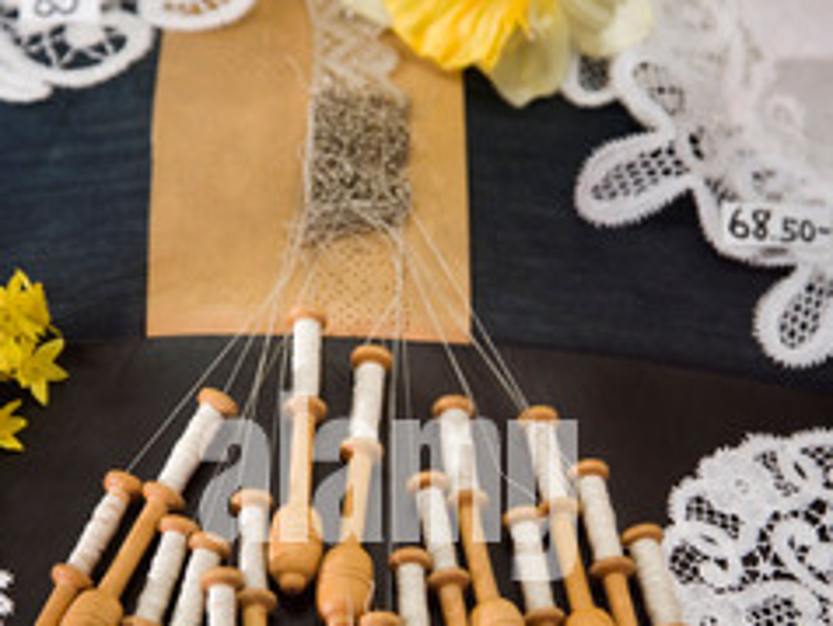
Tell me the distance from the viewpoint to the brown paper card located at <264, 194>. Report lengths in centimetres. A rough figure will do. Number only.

74

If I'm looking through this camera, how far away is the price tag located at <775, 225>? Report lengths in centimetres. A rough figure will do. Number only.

75

